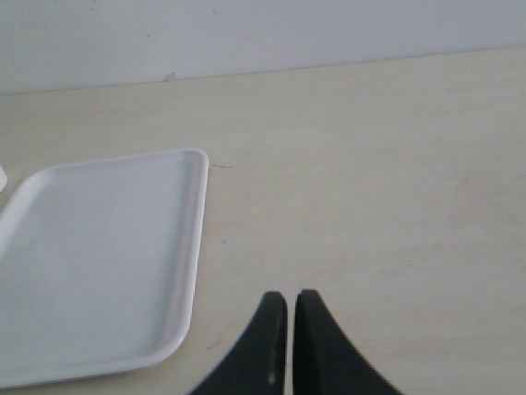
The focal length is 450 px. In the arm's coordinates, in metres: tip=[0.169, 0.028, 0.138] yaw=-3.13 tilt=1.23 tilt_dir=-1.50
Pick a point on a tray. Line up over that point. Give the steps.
Tray: pixel (93, 259)
Where the gripper would land: below the picture
Gap right in the picture ≈ -0.190 m
Gap up in the picture ≈ 0.192 m
Picture right, in the arm's axes = (cos(yaw), sin(yaw)) = (cos(-3.13), sin(-3.13)) = (-1.000, -0.012)
Picture up, in the arm's axes = (-sin(yaw), cos(yaw)) = (0.012, -1.000)
Move = gap right × picture right + gap up × picture up = -0.190 × (-1.000, -0.012) + 0.192 × (0.012, -1.000) = (0.192, -0.190) m
New position = tip + move = (0.169, 0.028) + (0.192, -0.190) = (0.361, -0.162) m
Distance to move = √(0.192² + (-0.190)²) = 0.270 m
Already lined up (within 0.02 m)? 0.270 ≥ 0.02, so no
